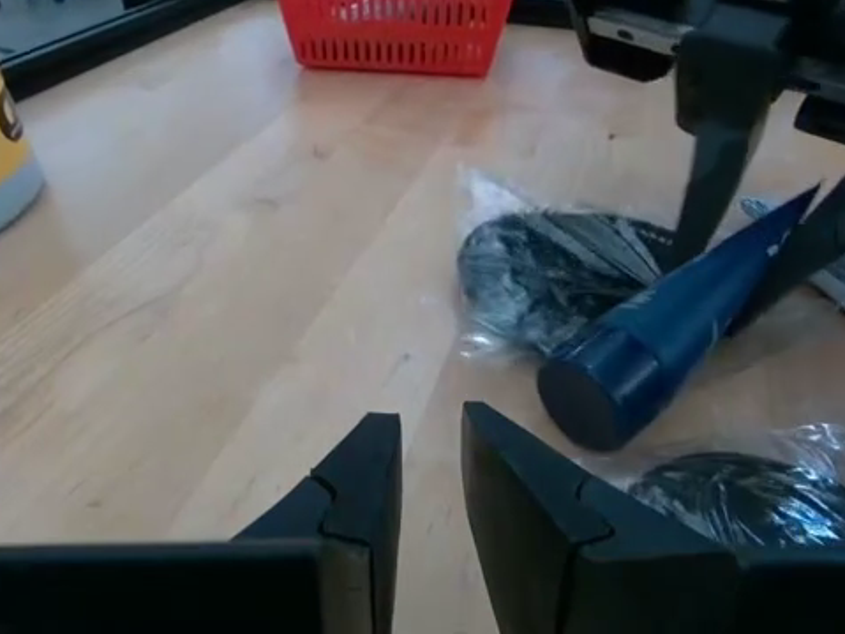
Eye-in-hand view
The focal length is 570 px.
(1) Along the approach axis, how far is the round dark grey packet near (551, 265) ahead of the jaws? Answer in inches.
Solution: 4.0 in along the approach axis.
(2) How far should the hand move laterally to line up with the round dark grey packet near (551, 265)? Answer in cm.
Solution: 5.3 cm right or so.
